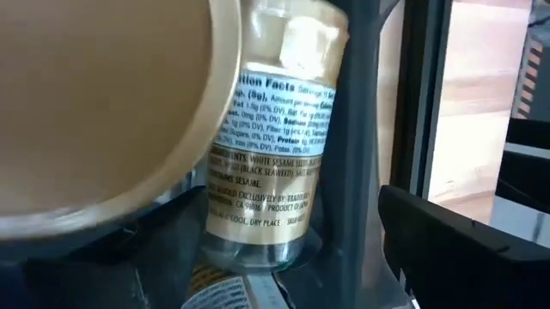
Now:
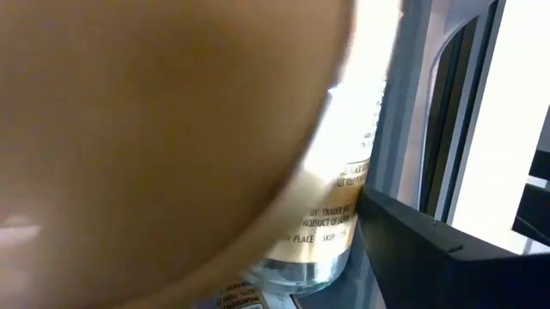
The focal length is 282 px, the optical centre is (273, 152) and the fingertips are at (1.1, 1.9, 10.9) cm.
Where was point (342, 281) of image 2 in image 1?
[325, 251]
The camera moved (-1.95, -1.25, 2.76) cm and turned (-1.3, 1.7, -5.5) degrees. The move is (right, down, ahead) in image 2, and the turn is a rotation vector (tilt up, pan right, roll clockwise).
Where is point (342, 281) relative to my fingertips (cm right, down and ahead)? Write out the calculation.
Same point in image 1: (325, 251)
Lens distortion: small
Corrected for the turn = (325, 251) rotated by (1.3, -1.7, 5.5) degrees = (307, 248)
Shift in x = 307 − 342 = -35 px
Pixels from centre = 307 − 273 = 34 px
Depth = (focal length × move right − pixels from centre × move ahead) ÷ shift = (282 × (-1.95) − 34 × 2.76) ÷ (-35) = (-549.9 − 93.84) ÷ (-35) = -643.74 ÷ (-35) = 18.4 cm
Right of the camera = (x − centre x) × depth ÷ focal length = (342 − 273) × 18.4 ÷ 282 = 4.5 cm
Down from the camera = (y − centre y) × depth ÷ focal length = (281 − 152) × 18.4 ÷ 282 = 8.4 cm
Offset = (right, down, depth) − fingertips = (4.5, 8.4, 18.4) − (1.1, 1.9, 10.9) = (3.4, 6.5, 7.5) cm
If I closed now, would that point be between the fingertips? no
